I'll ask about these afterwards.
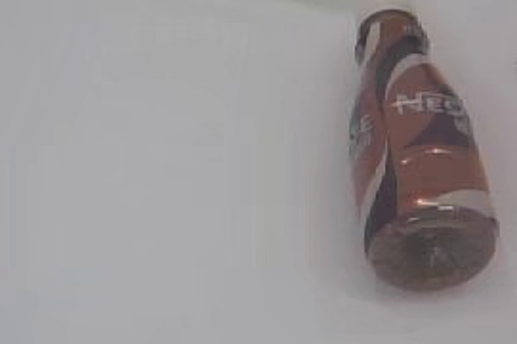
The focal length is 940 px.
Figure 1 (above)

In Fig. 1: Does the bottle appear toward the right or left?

right

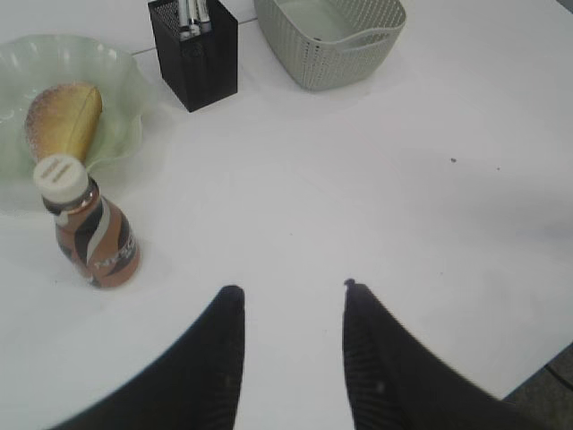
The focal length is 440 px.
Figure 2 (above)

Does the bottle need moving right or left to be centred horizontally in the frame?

right

